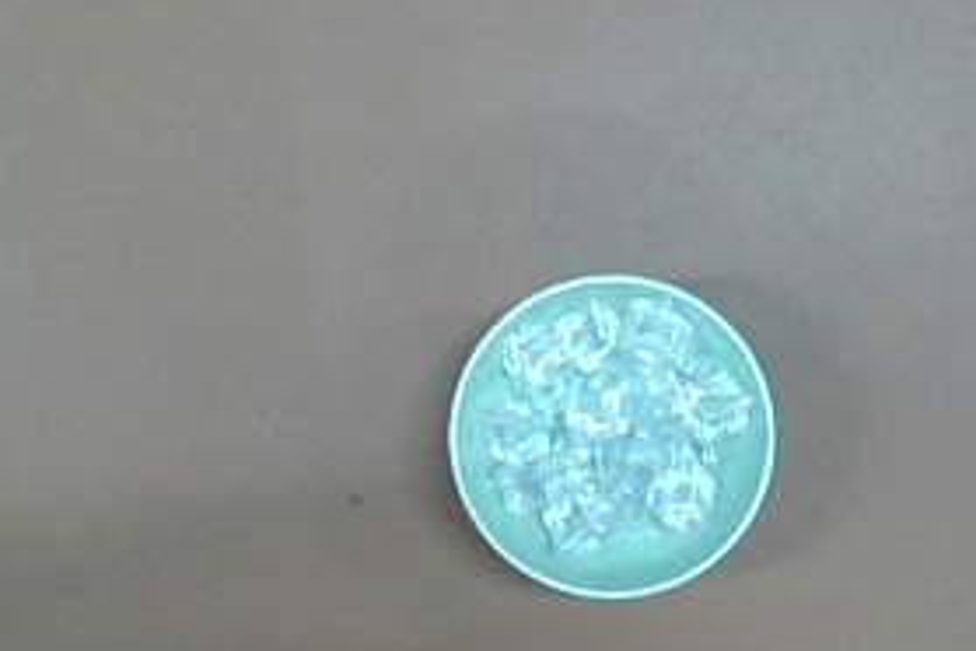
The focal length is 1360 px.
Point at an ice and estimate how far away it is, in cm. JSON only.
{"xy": [606, 435], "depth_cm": 57.5}
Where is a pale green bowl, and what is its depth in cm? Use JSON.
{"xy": [477, 488], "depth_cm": 57.3}
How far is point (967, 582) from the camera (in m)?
0.609
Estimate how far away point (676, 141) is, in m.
0.592
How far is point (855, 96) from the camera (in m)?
0.589
